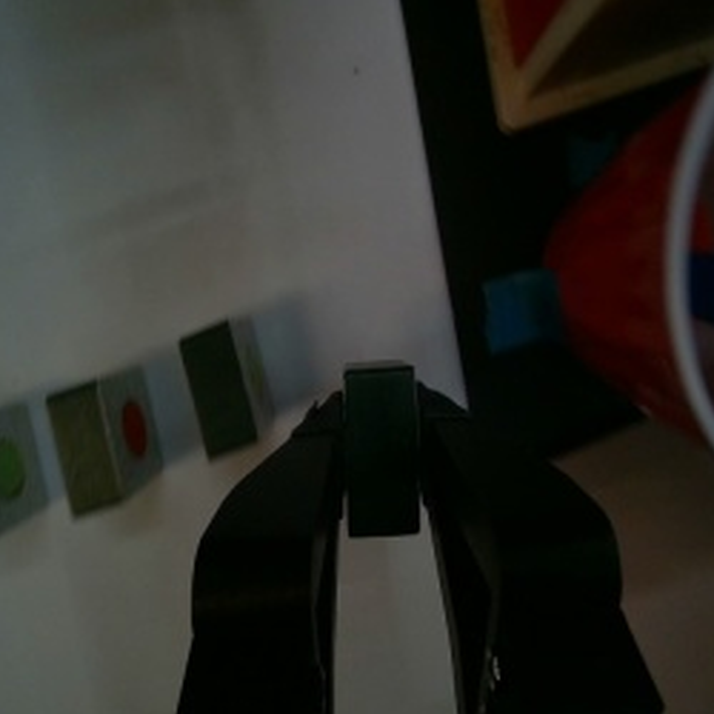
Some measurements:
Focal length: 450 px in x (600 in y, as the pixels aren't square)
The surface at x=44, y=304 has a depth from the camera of 7.7 in.
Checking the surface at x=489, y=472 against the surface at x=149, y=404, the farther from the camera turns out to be the surface at x=149, y=404.
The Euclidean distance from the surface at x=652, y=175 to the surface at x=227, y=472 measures 7.0 in.
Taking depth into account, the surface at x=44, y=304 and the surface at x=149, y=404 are 2.3 in apart.
